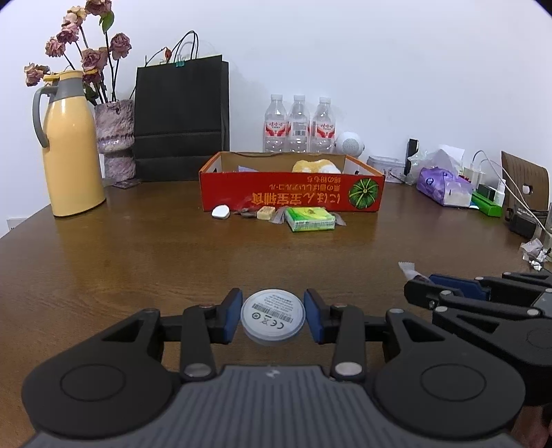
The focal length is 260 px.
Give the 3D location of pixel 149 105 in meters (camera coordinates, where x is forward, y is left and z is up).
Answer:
(0.569, 0.332, 0.334)

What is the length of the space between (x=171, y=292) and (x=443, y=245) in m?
0.40

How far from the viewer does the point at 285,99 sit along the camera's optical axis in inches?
26.65

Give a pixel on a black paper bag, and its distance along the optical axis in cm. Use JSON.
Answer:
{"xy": [180, 121], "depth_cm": 58.9}

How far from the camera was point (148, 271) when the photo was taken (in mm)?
279

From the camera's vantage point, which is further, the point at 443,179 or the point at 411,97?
the point at 411,97

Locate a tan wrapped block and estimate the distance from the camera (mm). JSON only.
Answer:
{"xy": [265, 212], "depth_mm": 418}

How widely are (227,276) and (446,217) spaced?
0.47 meters

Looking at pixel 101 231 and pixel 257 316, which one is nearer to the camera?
pixel 257 316

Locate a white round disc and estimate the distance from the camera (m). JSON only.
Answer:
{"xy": [272, 316], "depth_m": 0.131}

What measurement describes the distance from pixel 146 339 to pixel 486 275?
40.2 cm

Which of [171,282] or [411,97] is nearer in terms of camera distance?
[171,282]

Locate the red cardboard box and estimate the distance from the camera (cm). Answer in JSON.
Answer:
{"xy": [293, 192], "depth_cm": 43.9}

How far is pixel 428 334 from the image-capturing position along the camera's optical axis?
2.98 inches

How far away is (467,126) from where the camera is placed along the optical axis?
68.2 cm

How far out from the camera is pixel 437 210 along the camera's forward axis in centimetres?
50.1

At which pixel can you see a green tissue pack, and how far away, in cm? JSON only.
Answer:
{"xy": [310, 219], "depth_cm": 37.8}

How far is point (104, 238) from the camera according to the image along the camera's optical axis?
0.35 metres

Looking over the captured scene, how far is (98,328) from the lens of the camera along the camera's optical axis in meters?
0.19

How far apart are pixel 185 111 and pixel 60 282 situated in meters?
0.51

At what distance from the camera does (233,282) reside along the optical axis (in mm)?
271

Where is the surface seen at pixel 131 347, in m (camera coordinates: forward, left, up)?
(0.064, 0.043, -0.035)

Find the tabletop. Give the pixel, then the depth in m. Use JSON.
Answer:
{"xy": [138, 248], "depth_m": 0.326}
